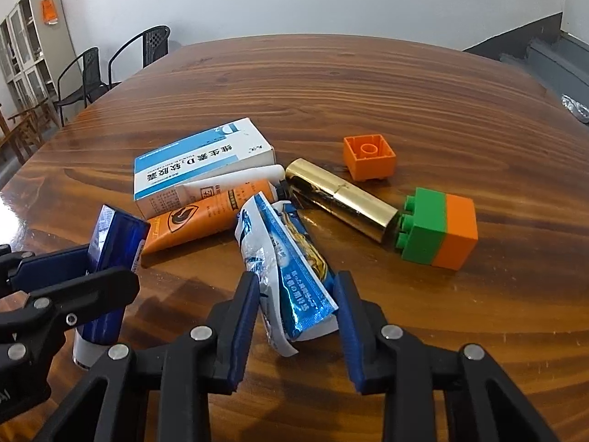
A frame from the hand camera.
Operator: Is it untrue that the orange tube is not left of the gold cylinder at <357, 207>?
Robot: Yes
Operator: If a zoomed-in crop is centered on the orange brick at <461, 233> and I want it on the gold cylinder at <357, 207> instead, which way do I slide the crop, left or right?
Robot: Left
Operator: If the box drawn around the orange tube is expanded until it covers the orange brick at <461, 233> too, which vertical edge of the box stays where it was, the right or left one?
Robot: Left
